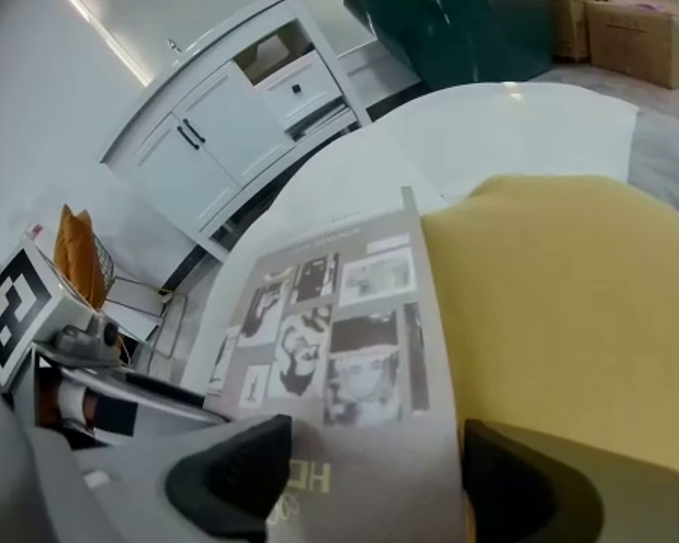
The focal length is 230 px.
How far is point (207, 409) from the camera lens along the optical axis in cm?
13.3

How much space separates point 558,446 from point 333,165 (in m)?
0.423

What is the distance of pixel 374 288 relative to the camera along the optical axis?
0.133 metres

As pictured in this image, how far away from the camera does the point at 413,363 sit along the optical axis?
3.41 inches

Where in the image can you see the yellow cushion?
[599, 315]

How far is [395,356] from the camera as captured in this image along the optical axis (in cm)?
9.0

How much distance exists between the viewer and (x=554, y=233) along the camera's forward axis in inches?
4.63

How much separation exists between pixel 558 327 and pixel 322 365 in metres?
0.125

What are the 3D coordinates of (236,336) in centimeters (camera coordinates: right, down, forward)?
(-7.9, 4.7, 16.6)

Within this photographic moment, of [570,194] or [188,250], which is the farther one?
[188,250]

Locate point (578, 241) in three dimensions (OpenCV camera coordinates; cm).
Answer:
(15.2, -2.7, 10.3)

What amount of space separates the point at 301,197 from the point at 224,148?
0.709m

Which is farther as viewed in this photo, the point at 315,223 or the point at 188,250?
the point at 188,250

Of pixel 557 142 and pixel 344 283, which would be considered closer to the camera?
pixel 344 283

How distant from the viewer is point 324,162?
0.407 meters

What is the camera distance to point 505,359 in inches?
3.69

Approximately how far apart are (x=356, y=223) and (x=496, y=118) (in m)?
0.302

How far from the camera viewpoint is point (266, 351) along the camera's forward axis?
140 mm
